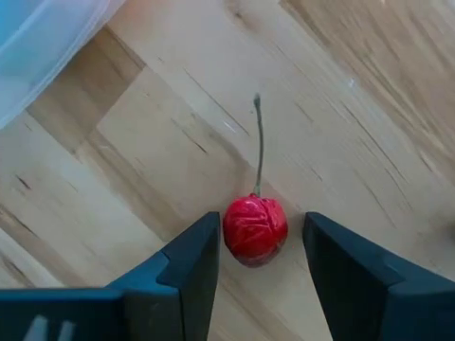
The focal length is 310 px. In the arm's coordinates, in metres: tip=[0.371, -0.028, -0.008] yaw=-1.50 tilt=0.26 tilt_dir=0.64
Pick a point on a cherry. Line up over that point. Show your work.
Cherry: pixel (254, 228)
Going straight down, the gripper lands at: (264, 225)
Gap right in the image ≈ -0.003 m
Gap up in the image ≈ 0.003 m
Image right, in the arm's axes = (cos(yaw), sin(yaw)) = (cos(-1.50), sin(-1.50)) = (0.071, -0.997)
Image up, in the arm's axes = (-sin(yaw), cos(yaw)) = (0.997, 0.071)
Move = gap right × image right + gap up × image up = -0.003 × (0.071, -0.997) + 0.003 × (0.997, 0.071) = (0.003, 0.003) m
New position = tip + move = (0.371, -0.028) + (0.003, 0.003) = (0.374, -0.025) m
Length of the move = √(0.003² + 0.003²) = 0.004 m
Already lined up (within 0.02 m)? 0.004 < 0.02, so yes
